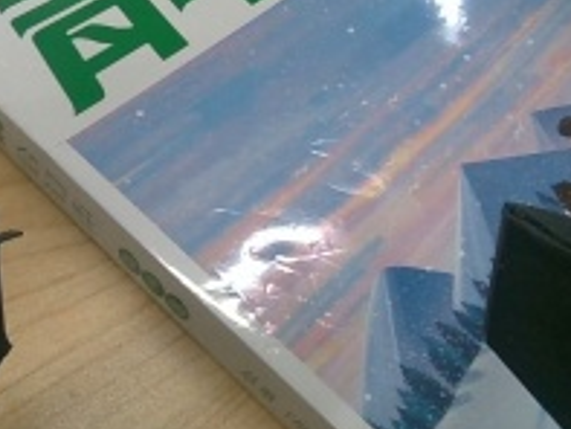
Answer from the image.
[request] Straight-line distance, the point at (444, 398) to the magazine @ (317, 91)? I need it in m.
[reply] 0.080 metres
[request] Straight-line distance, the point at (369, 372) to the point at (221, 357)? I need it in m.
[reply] 0.030 metres
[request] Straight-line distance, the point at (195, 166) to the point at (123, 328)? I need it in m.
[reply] 0.040 metres
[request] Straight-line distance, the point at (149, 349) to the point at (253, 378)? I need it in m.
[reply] 0.023 metres
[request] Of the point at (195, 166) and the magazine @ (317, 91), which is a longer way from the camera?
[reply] The magazine @ (317, 91)
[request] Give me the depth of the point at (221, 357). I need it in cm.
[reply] 13.2 centimetres
